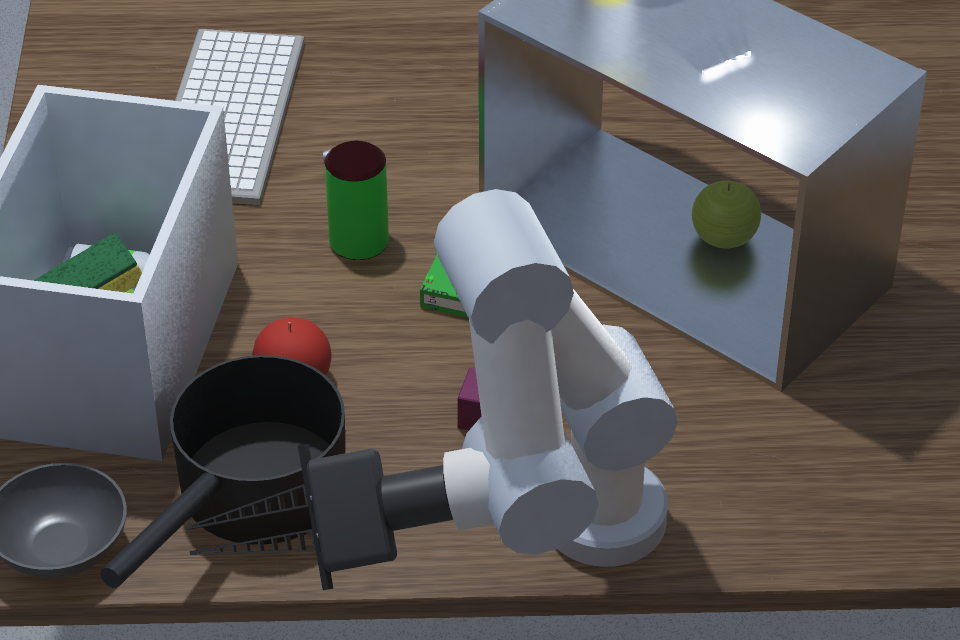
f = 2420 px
Q1. Give me the depth of the can located at [357, 200]. No need to be exact.
A1. Estimated at 2.6 m.

Q2. The bowl located at [59, 519] is how far from the camera? No need to be exact.
A2. 2.4 m or so.

Q3. Is the keyboard located at [245, 96] nearer to the point the photo was taken from than the point at [267, 529]?
A3. No.

Q4. Between the point at [686, 126] and the point at [57, 503], what's closest to the camera?
A4. It looks like the point at [57, 503] is nearer.

Q5. Tell me how far into the scene the point at [827, 231] sits, measured from the camera. No need to be exact.
A5. It's 2.4 m away.

